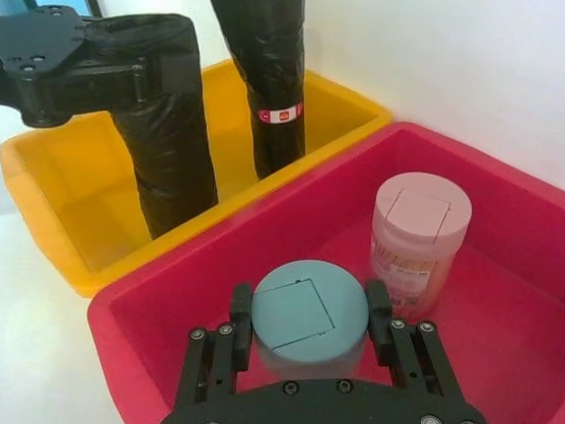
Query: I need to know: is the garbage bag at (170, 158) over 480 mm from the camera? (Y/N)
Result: N
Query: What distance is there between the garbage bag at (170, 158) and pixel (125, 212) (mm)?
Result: around 122 mm
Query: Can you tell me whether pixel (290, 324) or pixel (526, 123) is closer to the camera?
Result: pixel (290, 324)
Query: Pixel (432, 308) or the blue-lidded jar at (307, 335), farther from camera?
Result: pixel (432, 308)
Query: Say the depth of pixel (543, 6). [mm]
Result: around 197 mm
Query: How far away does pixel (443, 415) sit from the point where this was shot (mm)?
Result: around 93 mm
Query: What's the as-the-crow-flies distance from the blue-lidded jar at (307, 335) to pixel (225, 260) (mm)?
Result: around 93 mm
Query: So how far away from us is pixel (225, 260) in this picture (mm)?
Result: around 228 mm
